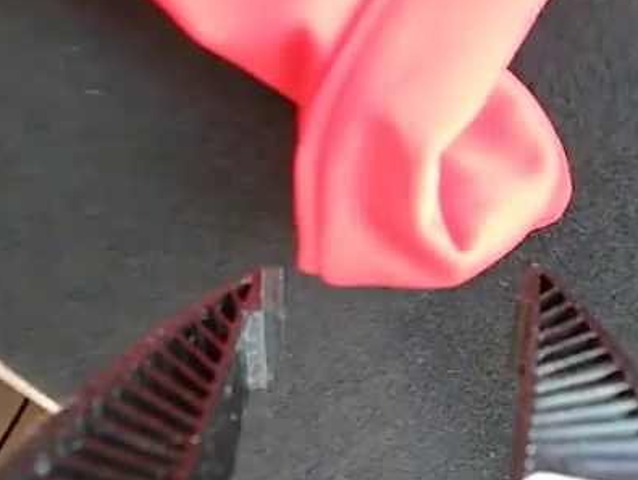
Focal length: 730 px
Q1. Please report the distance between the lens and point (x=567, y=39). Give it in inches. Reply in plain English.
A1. I'd say 6.4 inches.

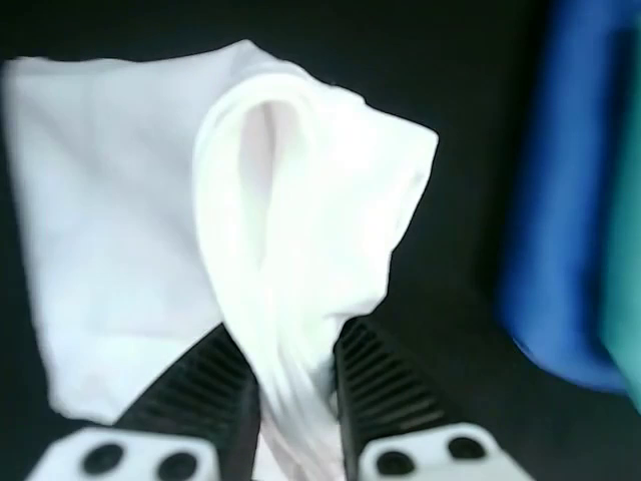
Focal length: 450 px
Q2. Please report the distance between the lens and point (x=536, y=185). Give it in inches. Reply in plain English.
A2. I'd say 7.2 inches.

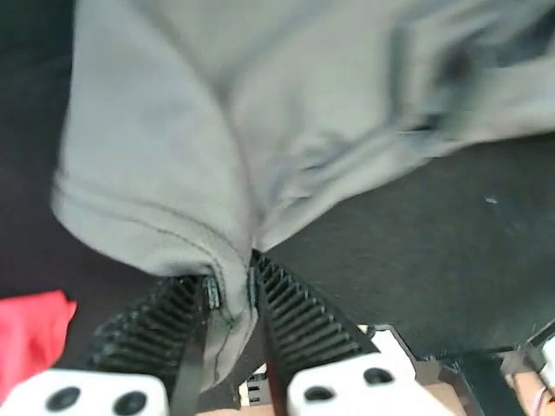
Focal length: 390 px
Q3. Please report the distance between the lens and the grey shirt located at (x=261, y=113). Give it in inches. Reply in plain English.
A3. I'd say 6.5 inches.

